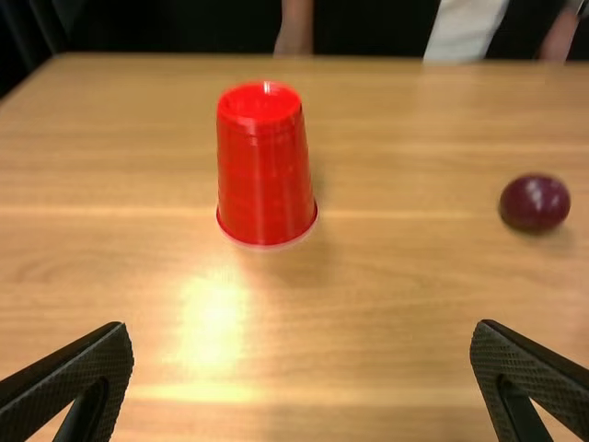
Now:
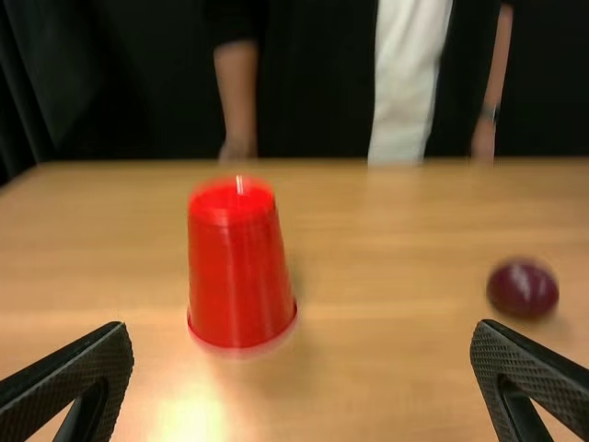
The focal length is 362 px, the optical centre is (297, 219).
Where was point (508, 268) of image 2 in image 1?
[525, 182]
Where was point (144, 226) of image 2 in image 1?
[169, 126]
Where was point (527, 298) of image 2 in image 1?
[537, 213]
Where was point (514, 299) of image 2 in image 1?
[523, 213]
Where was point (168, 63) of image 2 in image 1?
out of view
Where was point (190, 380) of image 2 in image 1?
[221, 269]
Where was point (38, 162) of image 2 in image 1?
[54, 53]
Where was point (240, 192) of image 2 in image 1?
[268, 98]
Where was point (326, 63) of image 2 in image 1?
out of view
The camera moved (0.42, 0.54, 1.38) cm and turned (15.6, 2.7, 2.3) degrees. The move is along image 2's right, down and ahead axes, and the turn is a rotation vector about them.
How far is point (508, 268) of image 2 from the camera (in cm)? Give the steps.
Match in image 1: (525, 182)
Lens distortion: small
Without the rotation = (525, 182) rotated by (-15.6, -2.7, -2.3) degrees = (503, 272)
Parallax in x = 503 - 508 = -5 px, too small to triangulate
Estimated depth: about 30.6 cm
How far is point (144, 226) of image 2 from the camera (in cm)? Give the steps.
Match in image 1: (169, 126)
Lens distortion: small
Without the rotation = (169, 126) rotated by (-15.6, -2.7, -2.3) degrees = (152, 231)
Parallax in x = 152 - 144 = 8 px, too small to triangulate
Estimated depth: about 43.6 cm
